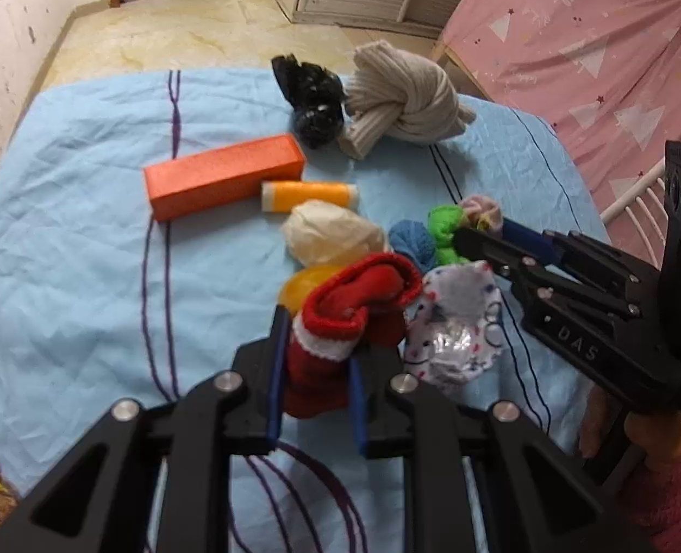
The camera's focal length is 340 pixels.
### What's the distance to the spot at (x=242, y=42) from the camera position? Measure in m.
roughly 1.398m

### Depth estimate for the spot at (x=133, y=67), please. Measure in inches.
roughly 45.1in

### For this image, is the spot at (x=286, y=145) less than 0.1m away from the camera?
nope

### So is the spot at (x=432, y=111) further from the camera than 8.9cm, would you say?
yep

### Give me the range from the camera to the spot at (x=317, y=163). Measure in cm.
roughly 21.3cm

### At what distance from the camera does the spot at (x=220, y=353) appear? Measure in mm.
roughly 149mm

